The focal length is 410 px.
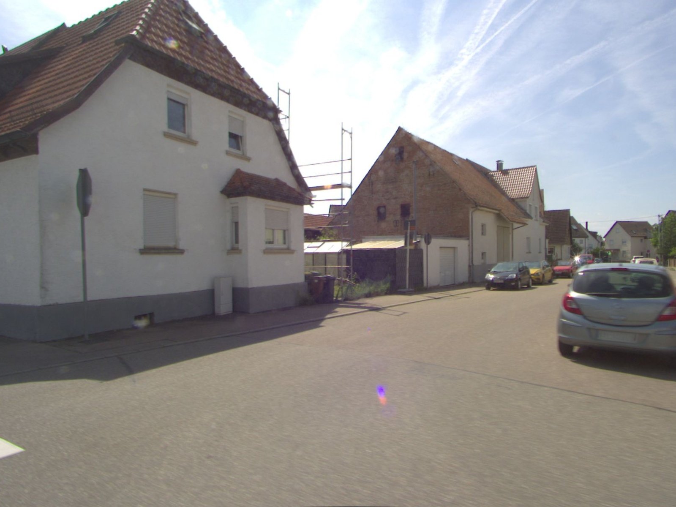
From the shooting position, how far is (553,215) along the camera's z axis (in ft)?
221

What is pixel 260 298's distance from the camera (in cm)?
1226

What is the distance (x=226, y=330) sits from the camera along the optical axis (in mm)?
9393

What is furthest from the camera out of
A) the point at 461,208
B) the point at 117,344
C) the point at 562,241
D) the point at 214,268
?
the point at 562,241

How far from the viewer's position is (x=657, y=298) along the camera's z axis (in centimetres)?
565

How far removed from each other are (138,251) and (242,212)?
3148 millimetres

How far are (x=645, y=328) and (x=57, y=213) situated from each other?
33.8ft

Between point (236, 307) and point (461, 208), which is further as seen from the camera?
point (461, 208)

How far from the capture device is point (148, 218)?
10161 millimetres

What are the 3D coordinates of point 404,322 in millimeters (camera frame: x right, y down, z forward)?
(1684, 1671, 10374)

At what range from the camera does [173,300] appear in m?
10.5

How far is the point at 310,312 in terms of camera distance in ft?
40.2

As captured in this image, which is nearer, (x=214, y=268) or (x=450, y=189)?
(x=214, y=268)

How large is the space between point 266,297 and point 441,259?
13.5 metres

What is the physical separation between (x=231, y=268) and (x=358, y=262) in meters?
8.49

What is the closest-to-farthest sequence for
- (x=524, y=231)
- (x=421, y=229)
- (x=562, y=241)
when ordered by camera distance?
(x=421, y=229) → (x=524, y=231) → (x=562, y=241)

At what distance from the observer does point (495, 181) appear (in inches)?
1574

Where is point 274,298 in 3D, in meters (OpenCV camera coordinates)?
(-1.95, 1.34, 12.80)

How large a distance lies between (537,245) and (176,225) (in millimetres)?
37448

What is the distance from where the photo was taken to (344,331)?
357 inches

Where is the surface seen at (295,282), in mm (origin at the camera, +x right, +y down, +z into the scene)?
(-1406, 948, 13865)

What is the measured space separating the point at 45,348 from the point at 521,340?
8721 mm
